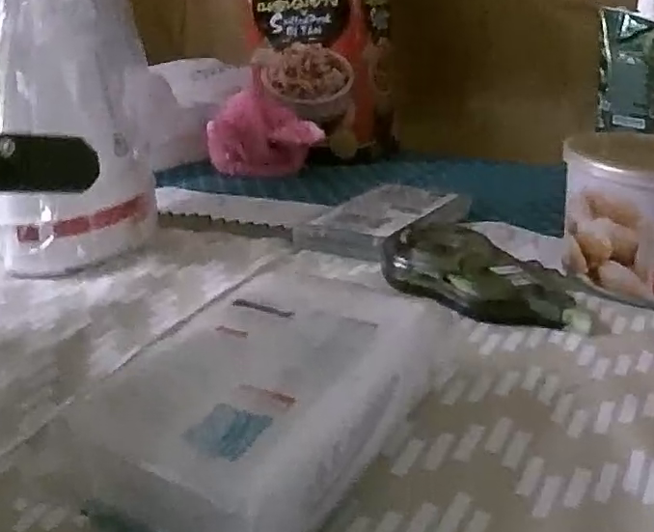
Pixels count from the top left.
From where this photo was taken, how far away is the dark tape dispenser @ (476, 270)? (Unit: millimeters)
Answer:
276 millimeters
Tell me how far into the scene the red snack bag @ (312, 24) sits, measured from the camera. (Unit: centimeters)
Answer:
47.8 centimeters
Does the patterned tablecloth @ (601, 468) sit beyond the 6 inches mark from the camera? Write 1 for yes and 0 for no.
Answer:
1
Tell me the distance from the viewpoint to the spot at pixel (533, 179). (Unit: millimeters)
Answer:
458 millimeters
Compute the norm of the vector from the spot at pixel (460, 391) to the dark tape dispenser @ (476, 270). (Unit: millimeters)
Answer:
69 millimeters
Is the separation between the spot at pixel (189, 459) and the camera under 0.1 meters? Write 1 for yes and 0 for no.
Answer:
0
